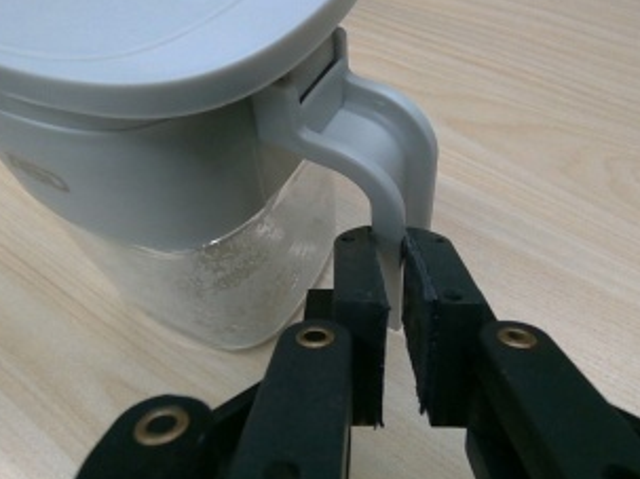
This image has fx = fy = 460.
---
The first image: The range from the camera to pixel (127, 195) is 10.7 cm.
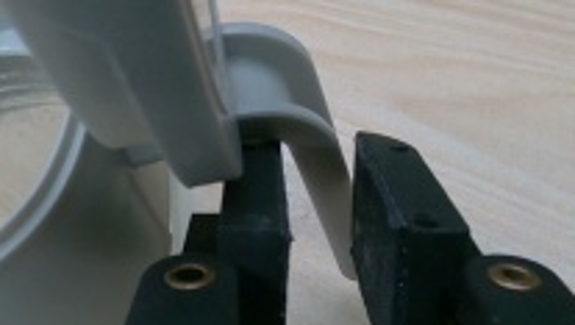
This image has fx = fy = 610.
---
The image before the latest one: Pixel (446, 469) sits 13.8 cm from the camera.
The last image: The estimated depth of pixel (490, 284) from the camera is 6.9 cm.
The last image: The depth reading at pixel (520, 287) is 6.9 cm.
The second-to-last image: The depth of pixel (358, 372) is 7.9 cm.
